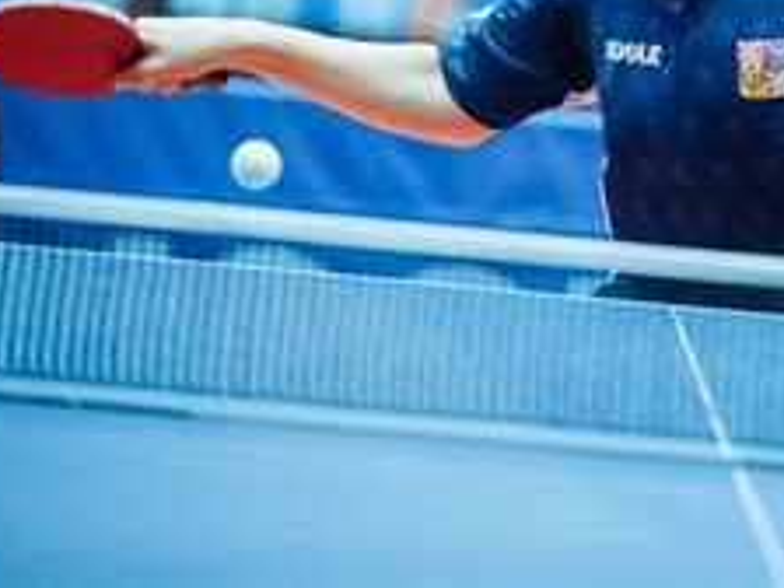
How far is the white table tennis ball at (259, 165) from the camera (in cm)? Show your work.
Endpoints: (228, 165), (283, 165)
Real size ≈ 8.5 cm
Size in the image = 283 − 228 = 55 px
Focal length ≈ 4750 px
Distance = focal length × real size / size in the image = 4750 × 8.5 / 55 = 734.1 cm
